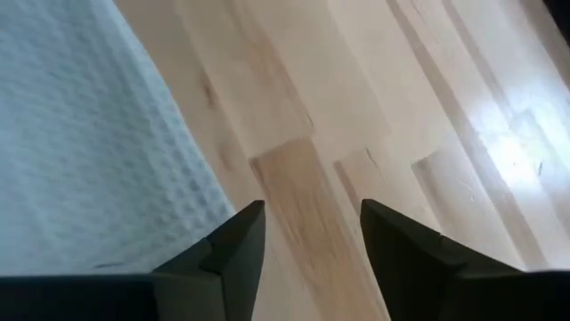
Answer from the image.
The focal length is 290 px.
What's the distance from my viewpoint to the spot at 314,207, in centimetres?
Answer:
15.6 centimetres
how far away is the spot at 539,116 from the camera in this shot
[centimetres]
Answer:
21.0 centimetres
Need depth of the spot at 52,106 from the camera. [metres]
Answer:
0.134 metres
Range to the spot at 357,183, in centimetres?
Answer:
16.5 centimetres
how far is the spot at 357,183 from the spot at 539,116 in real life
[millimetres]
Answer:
157 millimetres
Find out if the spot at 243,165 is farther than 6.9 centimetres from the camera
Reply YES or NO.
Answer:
YES
